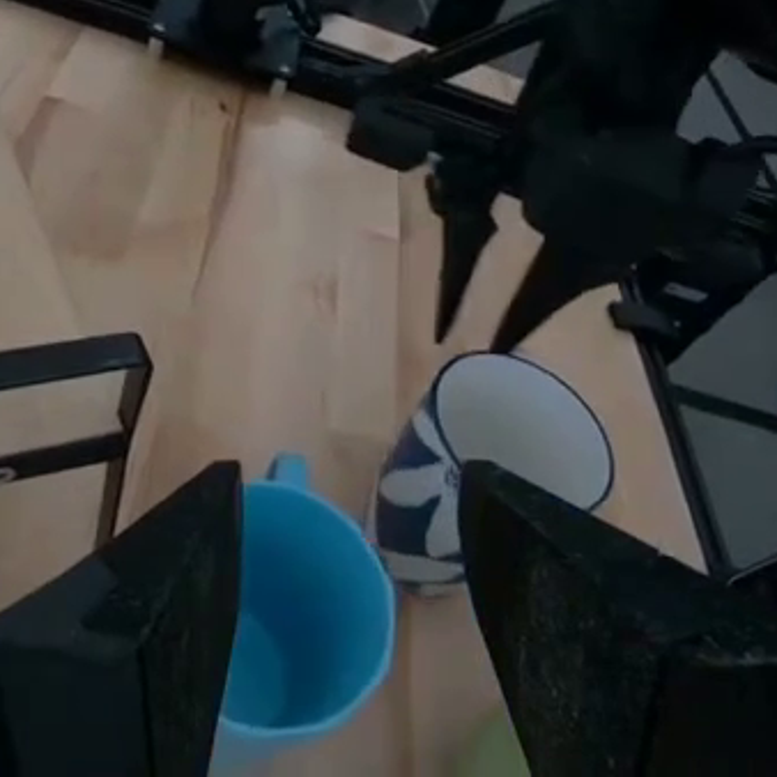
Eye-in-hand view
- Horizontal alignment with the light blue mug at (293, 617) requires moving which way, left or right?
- Left.
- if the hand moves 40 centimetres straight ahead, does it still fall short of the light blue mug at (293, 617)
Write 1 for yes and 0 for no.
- 0
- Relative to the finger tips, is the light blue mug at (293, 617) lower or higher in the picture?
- Lower.
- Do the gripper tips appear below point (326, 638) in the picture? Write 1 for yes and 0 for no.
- 0.
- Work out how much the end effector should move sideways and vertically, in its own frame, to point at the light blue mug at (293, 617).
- Left by 1.0 centimetres and down by 14.6 centimetres.
